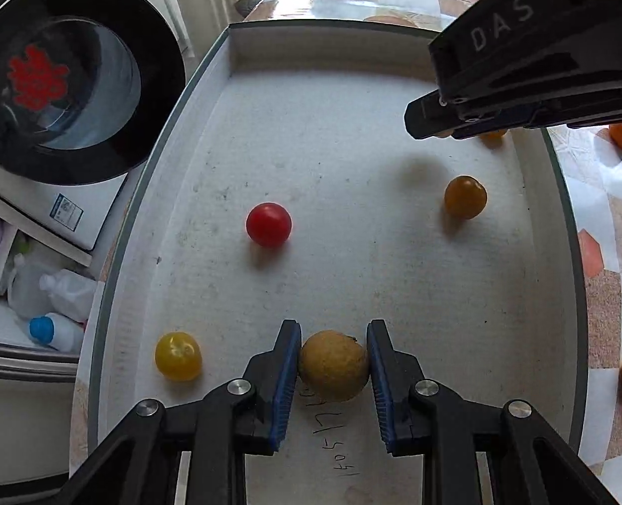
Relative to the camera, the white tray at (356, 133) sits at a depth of 16.8 cm.
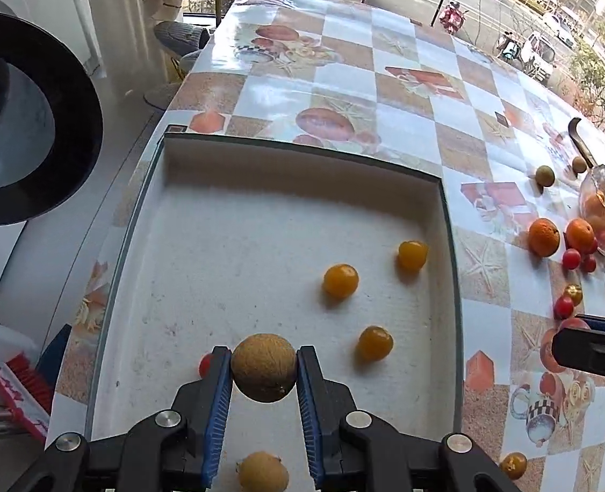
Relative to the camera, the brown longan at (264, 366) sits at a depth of 10.7 cm.
